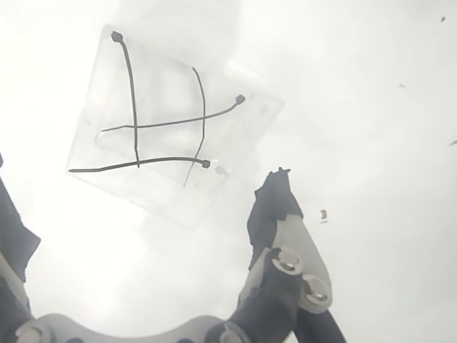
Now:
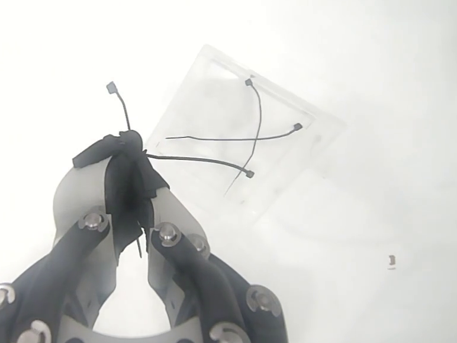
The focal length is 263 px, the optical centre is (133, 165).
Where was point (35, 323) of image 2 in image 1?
on the gripper
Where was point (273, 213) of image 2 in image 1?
[222, 192]
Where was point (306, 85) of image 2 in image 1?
[247, 49]
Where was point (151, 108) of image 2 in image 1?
[78, 90]
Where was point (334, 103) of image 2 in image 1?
[278, 69]
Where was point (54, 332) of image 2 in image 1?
on the gripper
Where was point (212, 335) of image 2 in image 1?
on the gripper
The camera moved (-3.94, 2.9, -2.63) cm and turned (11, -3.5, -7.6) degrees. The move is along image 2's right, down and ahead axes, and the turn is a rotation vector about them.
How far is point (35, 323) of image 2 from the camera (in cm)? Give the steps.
Same point in image 1: it moves with the camera, so can't triangulate
Depth: about 6.3 cm
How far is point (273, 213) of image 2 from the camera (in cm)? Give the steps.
Same point in image 1: (222, 192)
Lens distortion: small
Without the rotation = (222, 192) rotated by (-11, 3.5, 7.6) degrees = (237, 260)
Shift in y = 260 - 213 = 47 px
Pixels from centre = 260 - 165 = 95 px
Depth = (focal length * move down - pixels from centre * move ahead) / shift = (263 * 2.9 - 95 * (-2.63)) / 47 = (762.7 - (-249.85)) / 47 = 1012.55 / 47 = 21.5 cm
